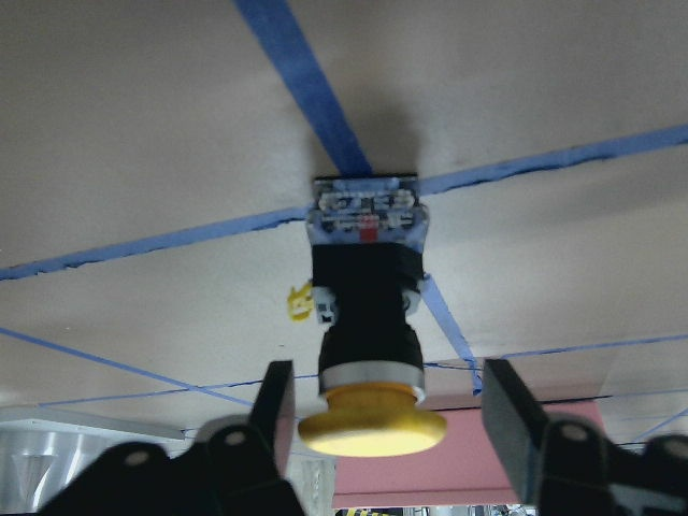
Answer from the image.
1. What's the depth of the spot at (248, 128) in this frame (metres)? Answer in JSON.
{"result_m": 0.136}
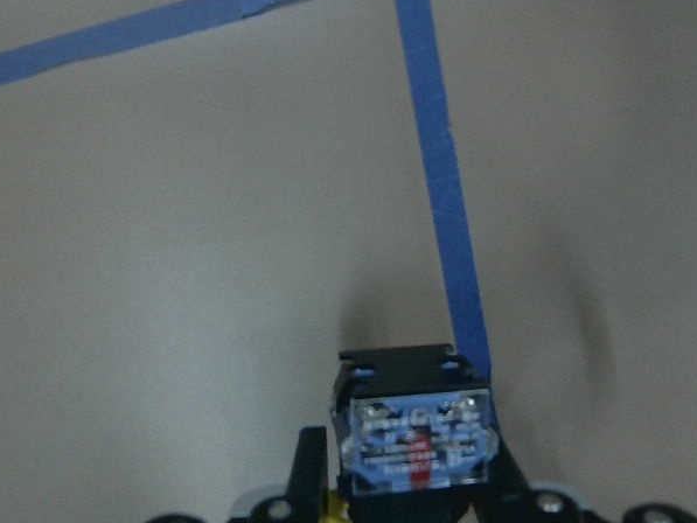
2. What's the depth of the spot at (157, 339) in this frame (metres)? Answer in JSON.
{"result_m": 0.182}
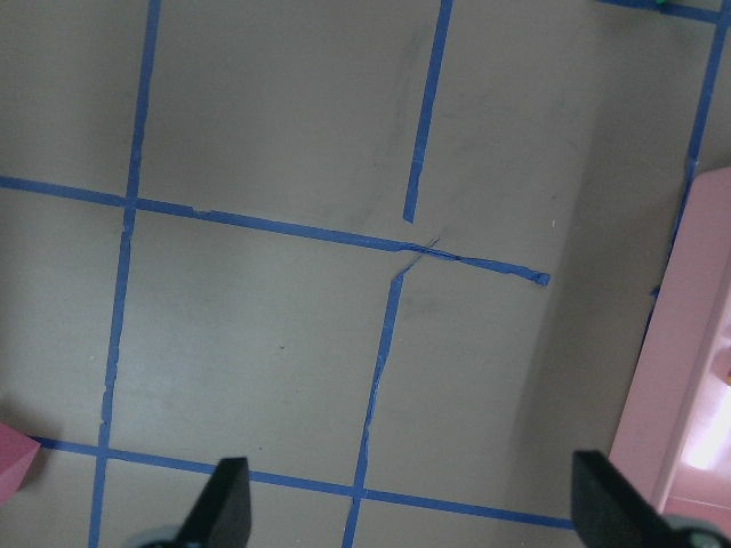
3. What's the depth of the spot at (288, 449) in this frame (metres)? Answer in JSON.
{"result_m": 0.498}
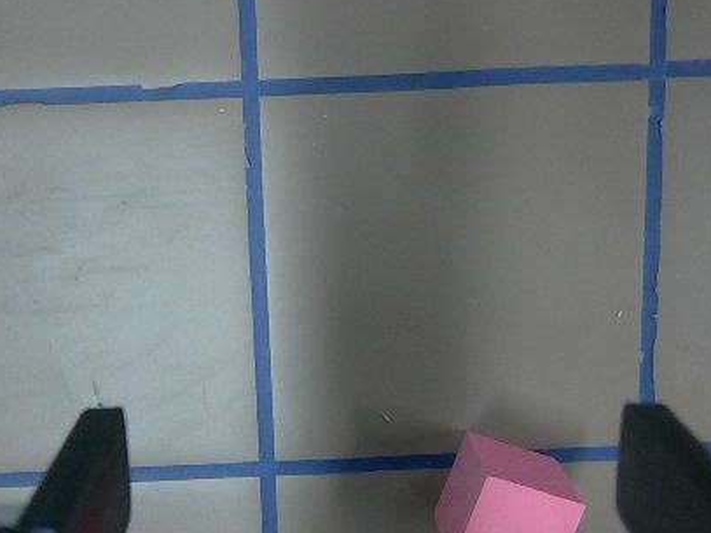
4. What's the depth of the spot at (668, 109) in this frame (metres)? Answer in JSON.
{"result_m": 0.487}
